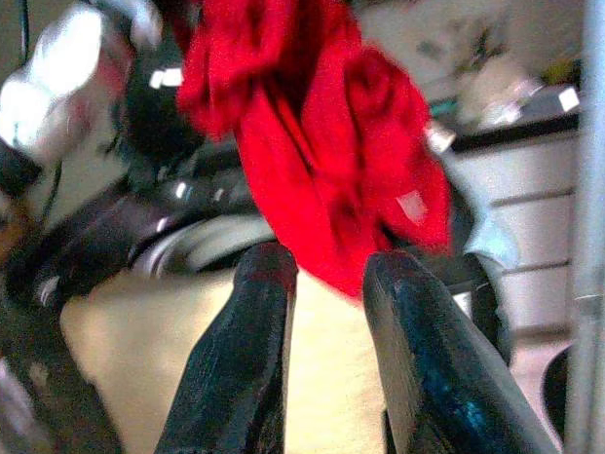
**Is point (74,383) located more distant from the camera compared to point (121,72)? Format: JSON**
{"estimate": true}

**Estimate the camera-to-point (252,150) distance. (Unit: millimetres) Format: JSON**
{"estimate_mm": 322}

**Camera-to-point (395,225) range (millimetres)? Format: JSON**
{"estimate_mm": 323}

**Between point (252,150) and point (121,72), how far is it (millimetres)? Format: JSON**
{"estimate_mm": 113}

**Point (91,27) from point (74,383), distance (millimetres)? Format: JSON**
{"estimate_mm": 349}

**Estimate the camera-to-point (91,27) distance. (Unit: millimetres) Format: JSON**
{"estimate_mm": 274}

